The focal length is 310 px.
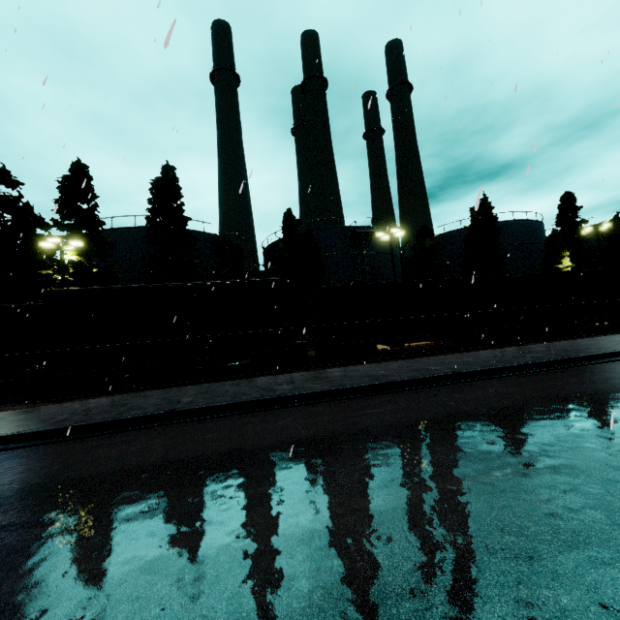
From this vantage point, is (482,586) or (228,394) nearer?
(482,586)

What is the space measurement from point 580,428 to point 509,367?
19.6ft

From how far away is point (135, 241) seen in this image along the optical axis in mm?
28719

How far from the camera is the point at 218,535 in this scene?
3.26m

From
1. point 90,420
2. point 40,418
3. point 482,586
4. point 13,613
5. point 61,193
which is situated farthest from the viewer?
point 61,193

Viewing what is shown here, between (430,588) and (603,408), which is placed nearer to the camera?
(430,588)

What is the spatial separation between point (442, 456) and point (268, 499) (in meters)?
2.62

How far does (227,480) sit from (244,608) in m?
2.31

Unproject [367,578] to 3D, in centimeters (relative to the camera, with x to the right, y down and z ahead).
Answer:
(47, 218, 251)

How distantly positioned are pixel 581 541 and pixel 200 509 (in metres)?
3.91

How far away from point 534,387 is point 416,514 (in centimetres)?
724

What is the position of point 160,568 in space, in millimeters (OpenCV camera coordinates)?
(-1379, 2378, 2855)

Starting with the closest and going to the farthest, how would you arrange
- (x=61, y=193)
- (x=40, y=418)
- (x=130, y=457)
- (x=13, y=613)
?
(x=13, y=613) → (x=130, y=457) → (x=40, y=418) → (x=61, y=193)

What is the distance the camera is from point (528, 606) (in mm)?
2141

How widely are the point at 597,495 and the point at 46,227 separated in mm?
41652

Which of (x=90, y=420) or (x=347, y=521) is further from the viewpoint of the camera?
(x=90, y=420)

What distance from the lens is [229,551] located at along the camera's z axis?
2992 mm

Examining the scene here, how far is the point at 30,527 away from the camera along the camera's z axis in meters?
3.79

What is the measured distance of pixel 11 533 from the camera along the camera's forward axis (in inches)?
146

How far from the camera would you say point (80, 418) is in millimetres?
8828

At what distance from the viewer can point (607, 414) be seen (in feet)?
19.1

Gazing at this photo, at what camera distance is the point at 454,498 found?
11.6ft

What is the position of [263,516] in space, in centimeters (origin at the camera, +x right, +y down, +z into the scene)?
(-53, 235, 353)
